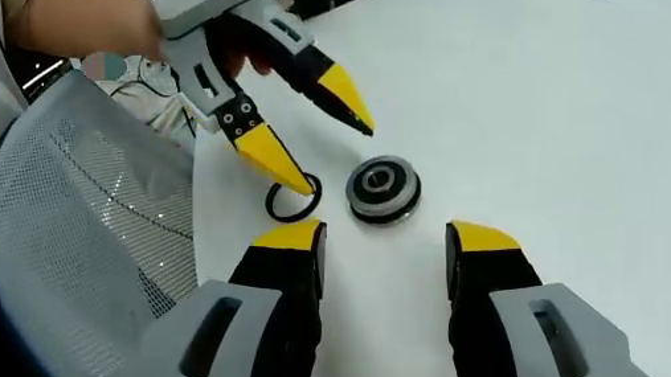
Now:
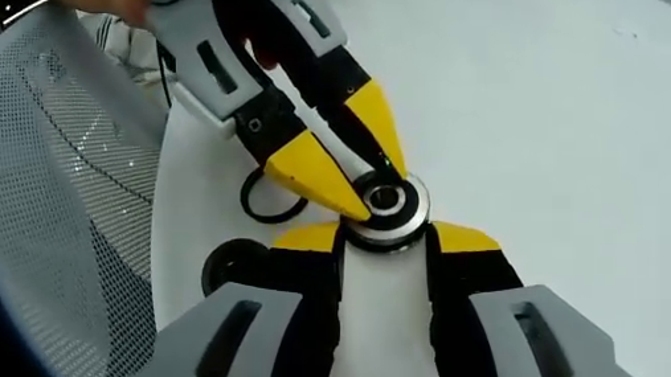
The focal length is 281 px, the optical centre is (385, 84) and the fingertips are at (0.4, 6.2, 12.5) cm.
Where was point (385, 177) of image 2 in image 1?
[378, 162]
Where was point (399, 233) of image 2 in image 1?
[392, 204]
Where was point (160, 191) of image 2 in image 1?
[197, 213]
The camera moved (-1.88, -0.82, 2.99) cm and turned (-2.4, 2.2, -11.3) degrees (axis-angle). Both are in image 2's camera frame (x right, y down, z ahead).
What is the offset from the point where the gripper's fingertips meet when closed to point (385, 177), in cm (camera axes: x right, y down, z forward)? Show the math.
Match in image 1: (378, 162)
Lens distortion: small
Corrected for the turn = (378, 162) rotated by (2.4, -2.2, 11.3) degrees = (353, 146)
Shift in x = 353 - 385 = -32 px
Pixels from centre = 353 - 385 = -32 px
Depth = (focal length * move right - pixels from centre * move ahead) / shift = (281 * (-1.88) - (-32) * 2.99) / (-32) = (-528.28 - (-95.68)) / (-32) = -432.6 / (-32) = 13.5 cm
Right of the camera: about 0.0 cm
Down from the camera: about 4.7 cm
From the fingertips = (right, down, depth) - fingertips = (0.0, 4.7, 13.5) - (0.4, 6.2, 12.5) = (-0.4, -1.5, 1.0) cm
Between the fingers? maybe
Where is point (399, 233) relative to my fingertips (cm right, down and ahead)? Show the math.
Match in image 1: (392, 204)
Lens distortion: too large to triangulate
Depth by eye: about 10.8 cm
Right of the camera: about 0.6 cm
Down from the camera: about 6.4 cm
From the fingertips = (right, down, depth) - fingertips = (0.6, 6.4, 10.8) - (0.4, 6.2, 12.5) = (0.2, 0.2, -1.7) cm
Between the fingers? yes
